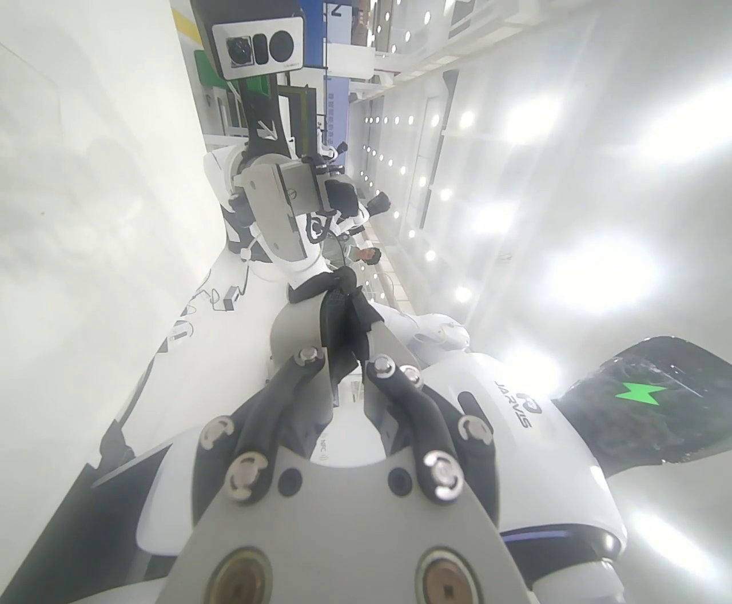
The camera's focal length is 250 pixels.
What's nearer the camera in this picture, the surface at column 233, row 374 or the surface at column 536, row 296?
surface at column 233, row 374

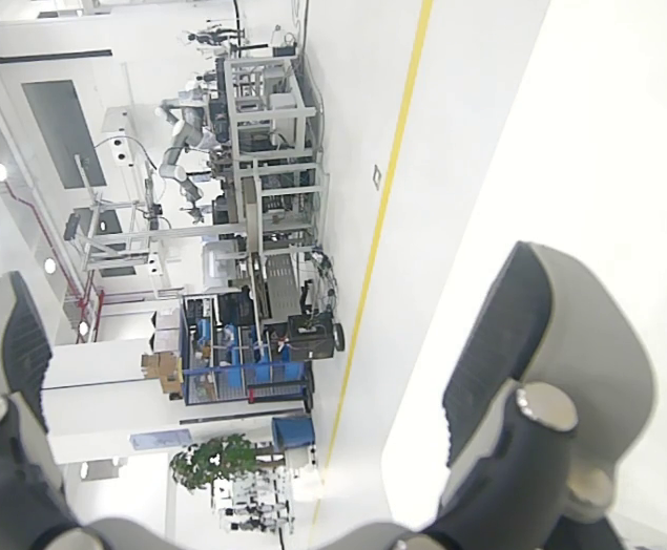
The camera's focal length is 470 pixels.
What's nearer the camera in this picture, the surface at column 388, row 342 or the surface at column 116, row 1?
surface at column 388, row 342

